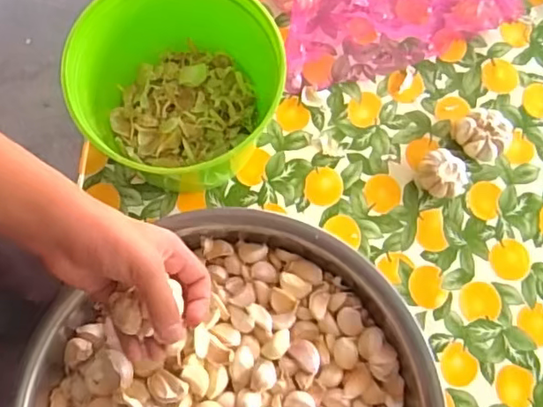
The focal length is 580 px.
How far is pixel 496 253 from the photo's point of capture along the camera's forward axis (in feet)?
2.252

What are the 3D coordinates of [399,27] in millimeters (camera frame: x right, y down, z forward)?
(168, -231, 740)

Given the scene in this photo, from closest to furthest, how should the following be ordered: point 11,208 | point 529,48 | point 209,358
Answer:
point 11,208 → point 209,358 → point 529,48

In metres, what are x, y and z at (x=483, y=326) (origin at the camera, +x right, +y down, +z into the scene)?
(0.238, 0.137, 0.667)

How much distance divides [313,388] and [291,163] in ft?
0.856

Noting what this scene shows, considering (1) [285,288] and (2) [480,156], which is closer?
(1) [285,288]

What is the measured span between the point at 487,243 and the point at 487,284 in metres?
0.047

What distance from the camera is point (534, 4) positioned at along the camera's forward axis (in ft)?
2.508

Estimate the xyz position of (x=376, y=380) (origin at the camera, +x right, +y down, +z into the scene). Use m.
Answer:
(0.099, 0.165, 0.562)

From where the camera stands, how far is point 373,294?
1.832 ft

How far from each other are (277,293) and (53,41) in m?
1.155

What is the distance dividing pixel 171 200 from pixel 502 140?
399 mm

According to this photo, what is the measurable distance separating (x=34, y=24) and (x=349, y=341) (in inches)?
49.54

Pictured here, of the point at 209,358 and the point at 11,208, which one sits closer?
the point at 11,208

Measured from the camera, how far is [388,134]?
711 mm

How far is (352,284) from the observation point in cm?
56.7

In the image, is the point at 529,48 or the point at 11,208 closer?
the point at 11,208

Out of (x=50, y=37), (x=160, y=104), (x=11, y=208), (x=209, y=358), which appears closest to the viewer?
(x=11, y=208)

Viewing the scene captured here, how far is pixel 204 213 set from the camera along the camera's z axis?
1.831ft

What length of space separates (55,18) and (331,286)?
47.13 inches

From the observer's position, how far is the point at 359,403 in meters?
0.562

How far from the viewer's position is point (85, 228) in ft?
1.389

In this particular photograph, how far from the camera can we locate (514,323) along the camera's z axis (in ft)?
2.194
